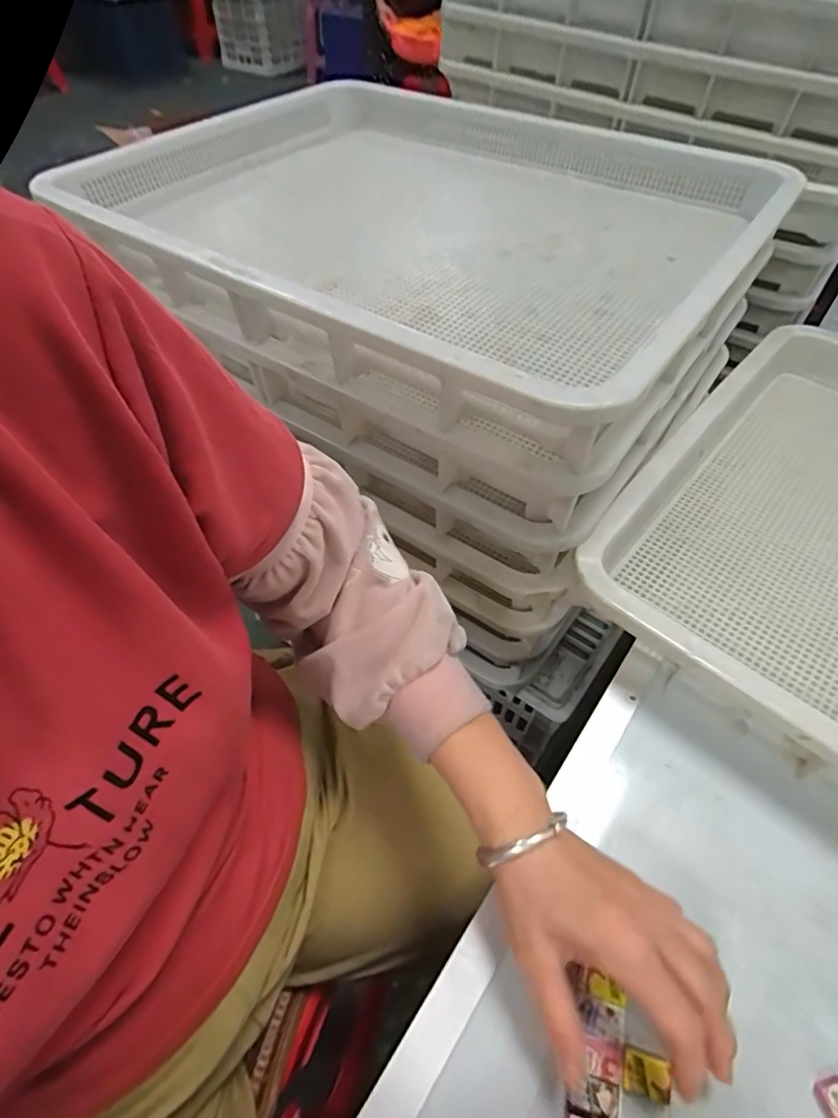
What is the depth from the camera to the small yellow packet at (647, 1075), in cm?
28.6
